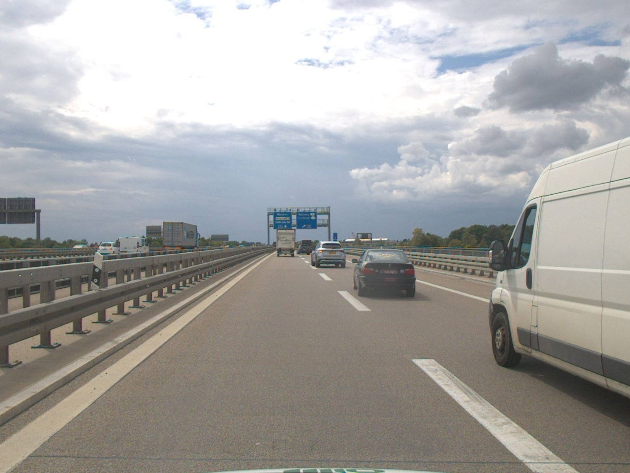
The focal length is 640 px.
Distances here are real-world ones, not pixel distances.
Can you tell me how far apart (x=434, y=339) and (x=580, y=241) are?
14.7ft

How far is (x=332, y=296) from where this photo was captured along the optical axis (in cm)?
1818

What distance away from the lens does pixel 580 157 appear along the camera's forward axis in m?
6.40

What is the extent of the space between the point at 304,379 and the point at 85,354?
292 cm

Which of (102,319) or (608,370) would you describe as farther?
(102,319)

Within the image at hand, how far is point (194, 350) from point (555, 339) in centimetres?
482

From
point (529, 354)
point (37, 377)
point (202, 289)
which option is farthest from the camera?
point (202, 289)

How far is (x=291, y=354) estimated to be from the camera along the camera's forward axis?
8818 millimetres

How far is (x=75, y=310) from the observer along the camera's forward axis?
858 cm

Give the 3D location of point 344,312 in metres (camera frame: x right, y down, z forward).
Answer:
(0.65, 1.60, 14.07)

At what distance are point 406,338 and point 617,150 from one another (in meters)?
5.37

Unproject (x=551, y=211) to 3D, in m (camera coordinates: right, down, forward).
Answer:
(2.55, -0.26, 6.92)

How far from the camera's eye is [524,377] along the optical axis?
24.2ft

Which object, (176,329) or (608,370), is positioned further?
(176,329)

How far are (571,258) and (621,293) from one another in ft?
3.21

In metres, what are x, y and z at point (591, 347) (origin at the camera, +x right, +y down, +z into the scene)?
(2.52, 0.96, 5.88)

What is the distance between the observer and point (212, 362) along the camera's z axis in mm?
8169

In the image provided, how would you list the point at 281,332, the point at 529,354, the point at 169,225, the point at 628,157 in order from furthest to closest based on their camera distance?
the point at 169,225, the point at 281,332, the point at 529,354, the point at 628,157

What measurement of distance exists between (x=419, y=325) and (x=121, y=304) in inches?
229

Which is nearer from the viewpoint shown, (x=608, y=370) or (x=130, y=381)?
(x=608, y=370)

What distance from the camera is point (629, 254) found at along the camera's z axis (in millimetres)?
5278

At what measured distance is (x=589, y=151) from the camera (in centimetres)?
625

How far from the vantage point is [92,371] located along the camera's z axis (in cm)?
738
